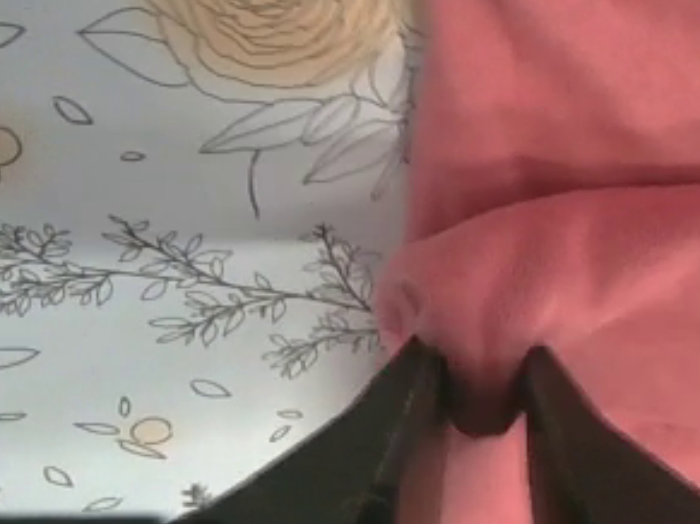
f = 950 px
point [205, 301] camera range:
17 cm
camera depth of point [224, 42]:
14 cm
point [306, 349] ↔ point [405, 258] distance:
5 cm
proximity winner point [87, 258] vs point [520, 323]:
Point [520, 323]
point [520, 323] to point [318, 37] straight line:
5 cm
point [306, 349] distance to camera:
18 cm
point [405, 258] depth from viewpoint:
14 cm
